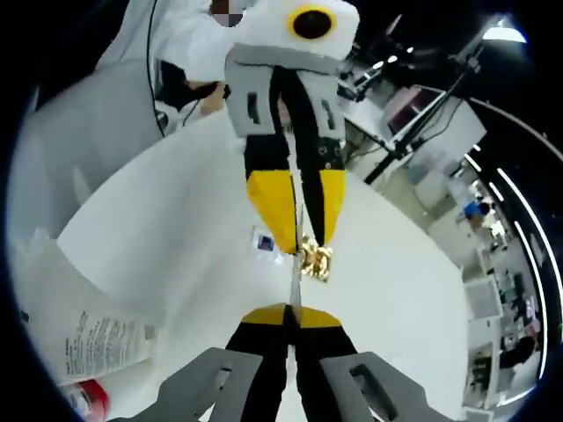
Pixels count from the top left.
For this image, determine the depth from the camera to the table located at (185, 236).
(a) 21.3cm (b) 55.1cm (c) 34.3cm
(a) 21.3cm
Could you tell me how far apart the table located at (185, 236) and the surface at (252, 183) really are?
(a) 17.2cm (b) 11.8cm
(a) 17.2cm
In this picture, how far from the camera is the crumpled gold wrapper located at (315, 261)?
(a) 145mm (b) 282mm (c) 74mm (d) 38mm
(b) 282mm
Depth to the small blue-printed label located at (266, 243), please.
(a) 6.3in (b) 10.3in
(b) 10.3in
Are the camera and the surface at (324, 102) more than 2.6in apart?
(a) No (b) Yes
(b) Yes
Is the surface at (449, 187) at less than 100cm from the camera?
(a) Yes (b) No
(b) No
